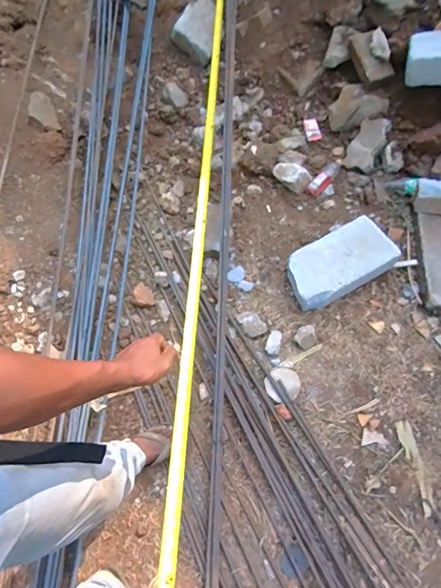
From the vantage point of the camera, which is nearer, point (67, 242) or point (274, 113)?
point (67, 242)

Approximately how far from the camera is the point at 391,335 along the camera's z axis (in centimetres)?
134.0

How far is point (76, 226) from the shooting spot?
148.6cm

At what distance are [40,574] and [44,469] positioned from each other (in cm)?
74.0

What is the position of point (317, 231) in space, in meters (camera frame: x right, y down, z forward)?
(0.380, -0.244, 1.516)

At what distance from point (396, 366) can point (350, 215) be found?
62.9 cm

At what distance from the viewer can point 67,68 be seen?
68.63 inches

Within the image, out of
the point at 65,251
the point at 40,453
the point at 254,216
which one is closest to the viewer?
the point at 40,453

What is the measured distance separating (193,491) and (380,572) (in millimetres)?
541

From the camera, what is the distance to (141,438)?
3.649 feet

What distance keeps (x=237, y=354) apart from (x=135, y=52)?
1.496m

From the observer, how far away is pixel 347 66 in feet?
5.530

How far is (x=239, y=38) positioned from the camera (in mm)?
1866

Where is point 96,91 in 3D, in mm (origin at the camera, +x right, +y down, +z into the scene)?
(-549, -897, 1710)

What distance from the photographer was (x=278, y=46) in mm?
1804

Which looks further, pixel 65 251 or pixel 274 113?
pixel 274 113

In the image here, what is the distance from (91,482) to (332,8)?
2037 mm

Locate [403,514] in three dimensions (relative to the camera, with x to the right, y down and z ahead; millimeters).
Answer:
(511, 616, 1080)

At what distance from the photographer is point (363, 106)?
162.6 centimetres

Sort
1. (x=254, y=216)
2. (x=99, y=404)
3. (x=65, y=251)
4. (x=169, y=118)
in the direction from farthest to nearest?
(x=169, y=118) → (x=254, y=216) → (x=65, y=251) → (x=99, y=404)

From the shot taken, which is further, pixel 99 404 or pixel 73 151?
pixel 73 151

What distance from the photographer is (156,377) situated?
21.47 inches

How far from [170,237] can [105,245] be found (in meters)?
0.250
